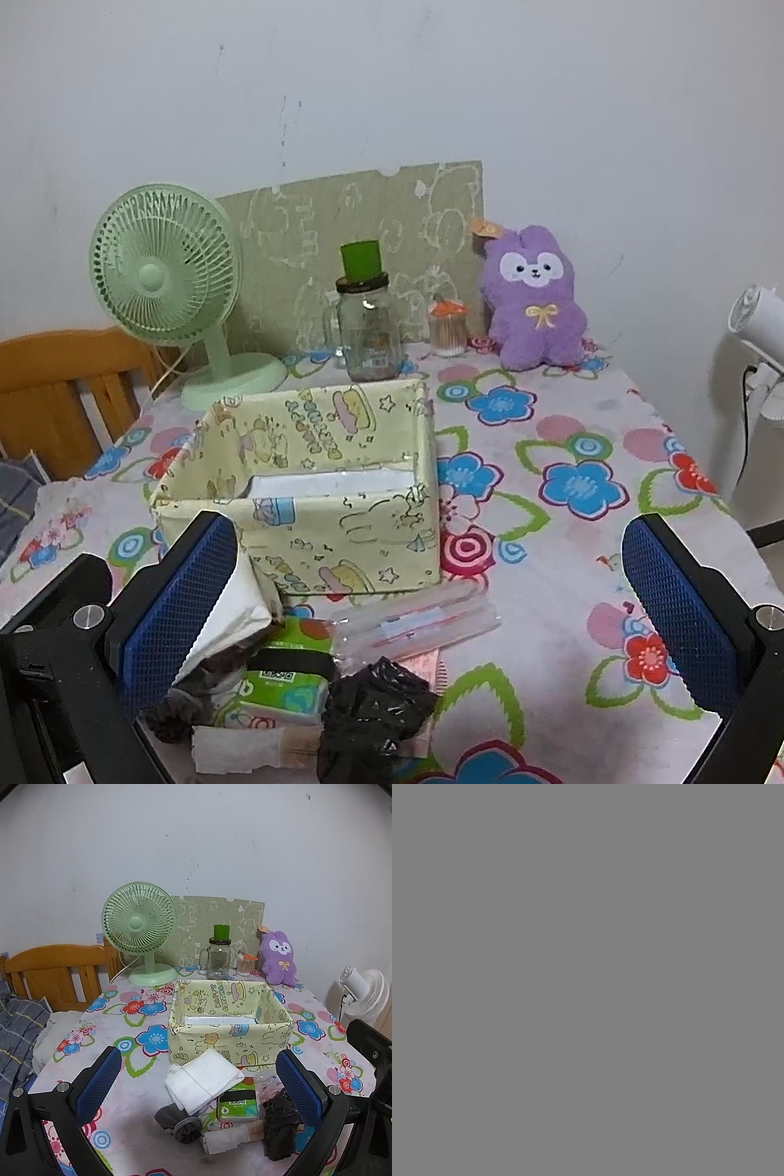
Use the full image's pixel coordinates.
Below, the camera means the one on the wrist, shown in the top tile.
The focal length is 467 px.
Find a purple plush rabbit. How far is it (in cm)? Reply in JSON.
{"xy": [534, 297], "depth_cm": 60.8}
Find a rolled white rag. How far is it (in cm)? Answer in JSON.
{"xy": [238, 747], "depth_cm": 18.3}
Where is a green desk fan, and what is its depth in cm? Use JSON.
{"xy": [167, 290], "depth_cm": 48.9}
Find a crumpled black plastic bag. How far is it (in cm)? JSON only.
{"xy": [368, 744], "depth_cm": 17.2}
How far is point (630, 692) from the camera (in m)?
0.213
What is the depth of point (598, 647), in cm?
24.8
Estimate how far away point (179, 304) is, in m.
0.503
